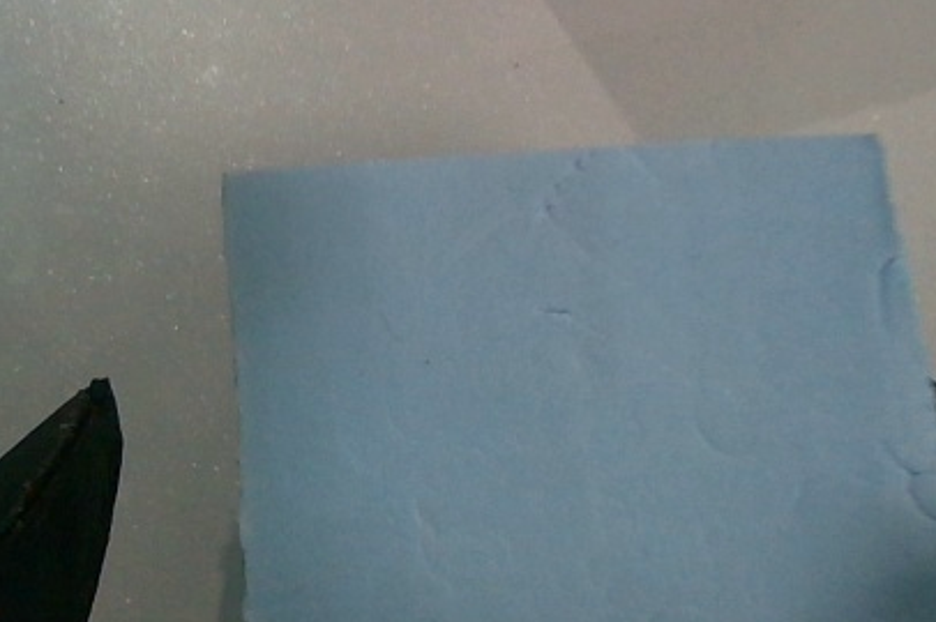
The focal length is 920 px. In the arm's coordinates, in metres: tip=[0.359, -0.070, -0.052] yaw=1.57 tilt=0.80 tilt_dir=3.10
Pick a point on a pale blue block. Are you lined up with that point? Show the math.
Pale blue block: pixel (584, 418)
Where the gripper would land if lowered straight down: (466, 372)
Error right in the picture ≈ 0.005 m
Error up in the picture ≈ -0.006 m
Picture right, in the arm's axes = (cos(yaw), sin(yaw)) = (cos(1.57), sin(1.57)) = (0.001, 1.000)
Picture up, in the arm's axes = (-sin(yaw), cos(yaw)) = (-1.000, 0.001)
Move = error right * picture right + error up * picture up = 0.005 * (0.001, 1.000) + (-0.006) * (-1.000, 0.001) = (0.006, 0.005) m
New position = tip + move = (0.359, -0.070) + (0.006, 0.005) = (0.365, -0.065) m
Length of the move = sqrt(0.006^2 + 0.005^2) = 0.008 m
Lined up (within 0.02 m)? 0.008 < 0.02, so yes
